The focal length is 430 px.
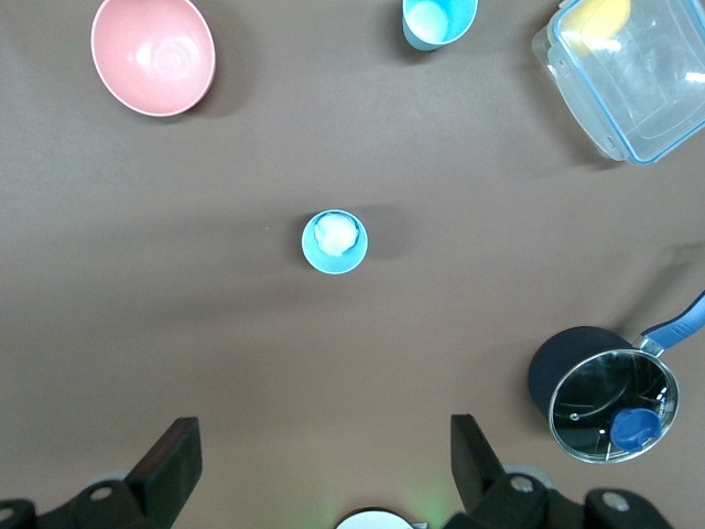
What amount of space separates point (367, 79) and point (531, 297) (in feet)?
1.21

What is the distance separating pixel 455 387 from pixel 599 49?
473 millimetres

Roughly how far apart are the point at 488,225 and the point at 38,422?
73.5 cm

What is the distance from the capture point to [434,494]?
0.69 m

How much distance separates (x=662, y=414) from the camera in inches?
22.33

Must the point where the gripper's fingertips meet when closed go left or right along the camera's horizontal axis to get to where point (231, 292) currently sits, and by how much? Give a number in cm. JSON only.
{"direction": "left", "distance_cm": 16.2}

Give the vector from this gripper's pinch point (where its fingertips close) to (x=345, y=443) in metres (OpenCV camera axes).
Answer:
(-0.005, 0.217, 0.500)

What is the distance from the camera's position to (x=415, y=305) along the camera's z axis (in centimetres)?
60.4

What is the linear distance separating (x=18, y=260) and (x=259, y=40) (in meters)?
0.45

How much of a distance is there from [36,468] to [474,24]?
90.9cm

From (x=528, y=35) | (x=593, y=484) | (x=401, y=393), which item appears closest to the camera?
(x=528, y=35)

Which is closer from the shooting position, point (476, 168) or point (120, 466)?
point (476, 168)

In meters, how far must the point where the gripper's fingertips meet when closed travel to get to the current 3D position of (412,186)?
0.44

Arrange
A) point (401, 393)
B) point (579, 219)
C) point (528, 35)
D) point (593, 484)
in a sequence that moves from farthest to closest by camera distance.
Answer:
point (593, 484), point (401, 393), point (579, 219), point (528, 35)

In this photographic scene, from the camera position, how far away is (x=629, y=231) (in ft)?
1.90

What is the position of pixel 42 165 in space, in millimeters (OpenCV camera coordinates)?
(-408, -131, 551)

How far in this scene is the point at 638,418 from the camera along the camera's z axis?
0.51 metres

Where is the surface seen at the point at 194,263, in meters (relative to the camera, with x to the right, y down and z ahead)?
(-0.222, -0.003, 0.587)

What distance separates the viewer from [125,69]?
1.631 ft

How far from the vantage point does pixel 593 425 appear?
0.60 metres

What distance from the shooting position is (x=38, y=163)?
21.64 inches

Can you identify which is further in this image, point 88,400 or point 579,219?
point 88,400

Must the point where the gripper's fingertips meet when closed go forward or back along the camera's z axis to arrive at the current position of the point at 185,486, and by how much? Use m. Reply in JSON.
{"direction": "back", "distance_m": 0.026}

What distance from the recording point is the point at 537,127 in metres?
0.54

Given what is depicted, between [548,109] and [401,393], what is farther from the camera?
[401,393]

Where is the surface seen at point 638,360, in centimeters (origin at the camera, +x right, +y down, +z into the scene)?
(37.3, 12.5, 55.7)

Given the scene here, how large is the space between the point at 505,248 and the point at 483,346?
0.15m
